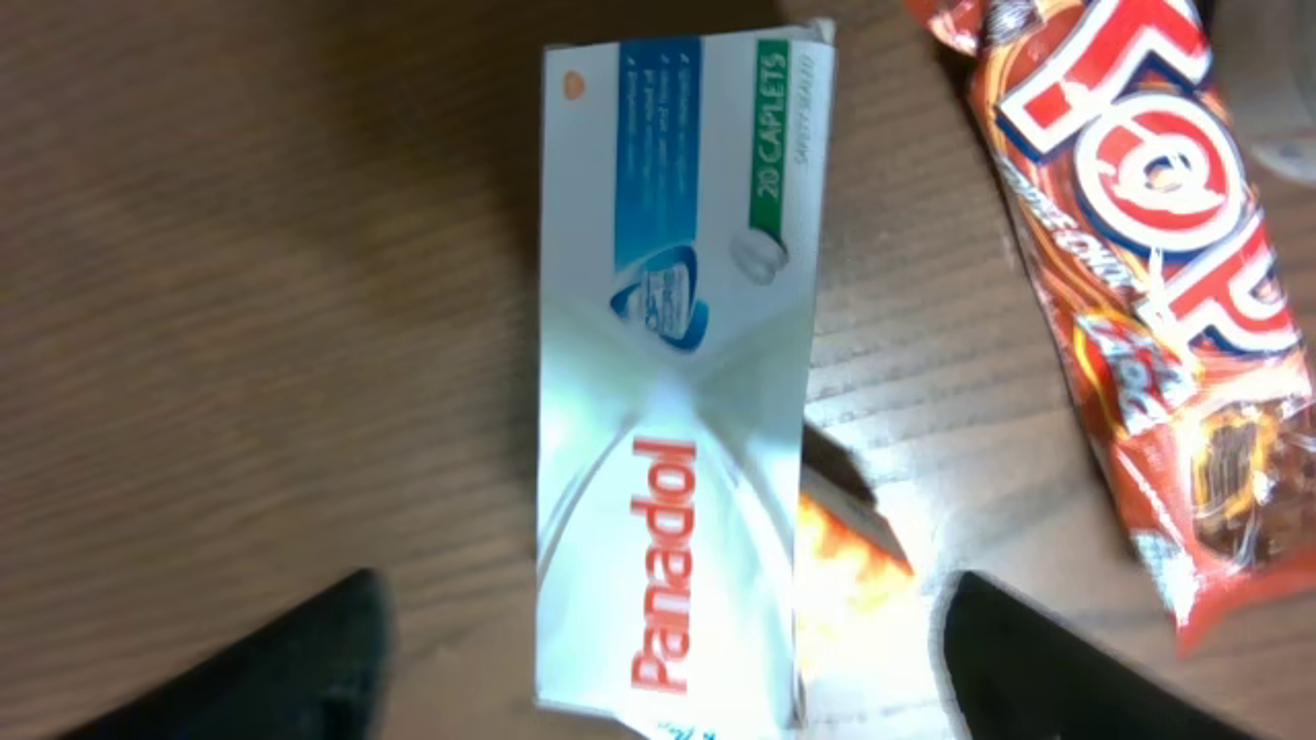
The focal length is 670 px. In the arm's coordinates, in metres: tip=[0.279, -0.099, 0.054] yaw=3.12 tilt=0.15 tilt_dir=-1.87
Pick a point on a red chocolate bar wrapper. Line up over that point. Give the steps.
Red chocolate bar wrapper: at (1103, 116)
Spot straight below the gripper: (648, 419)
Error right in the picture ≈ 0.080 m
Error up in the picture ≈ 0.069 m
Picture right, in the arm's axes = (cos(yaw), sin(yaw)) = (cos(3.12), sin(3.12)) = (-1.000, 0.022)
Picture up, in the arm's axes = (-sin(yaw), cos(yaw)) = (-0.022, -1.000)
Move = error right * picture right + error up * picture up = 0.080 * (-1.000, 0.022) + 0.069 * (-0.022, -1.000) = (-0.082, -0.067) m
Target = tip + move = (0.279, -0.099) + (-0.082, -0.067) = (0.197, -0.166) m
Distance to move = sqrt((-0.082)^2 + (-0.067)^2) = 0.106 m
Already lined up (within 0.02 m)? 0.106 >= 0.02, so no
